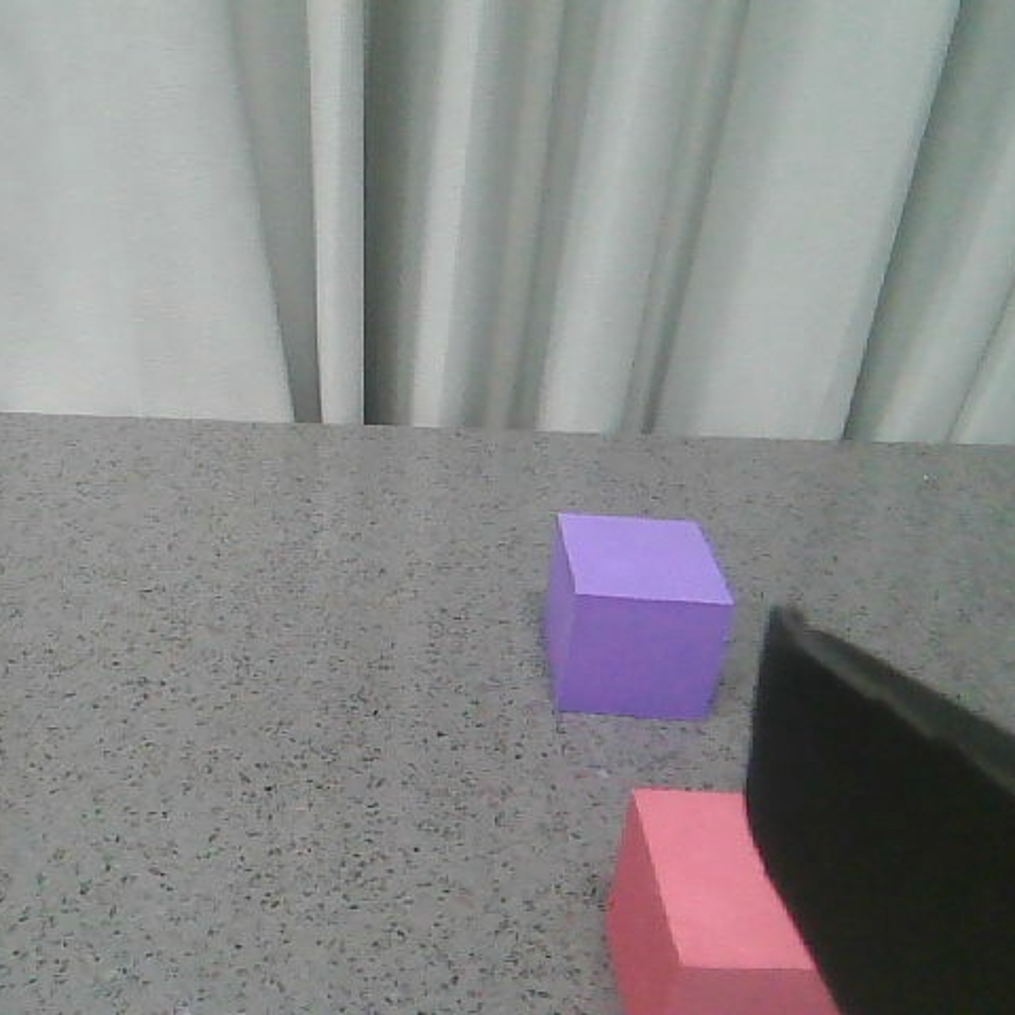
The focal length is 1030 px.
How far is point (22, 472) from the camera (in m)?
0.580
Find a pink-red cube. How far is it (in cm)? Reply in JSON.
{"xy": [711, 906], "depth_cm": 27.7}
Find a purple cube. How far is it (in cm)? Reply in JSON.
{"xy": [641, 616], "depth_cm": 40.1}
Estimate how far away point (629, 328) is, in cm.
63.5
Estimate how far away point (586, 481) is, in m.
0.600
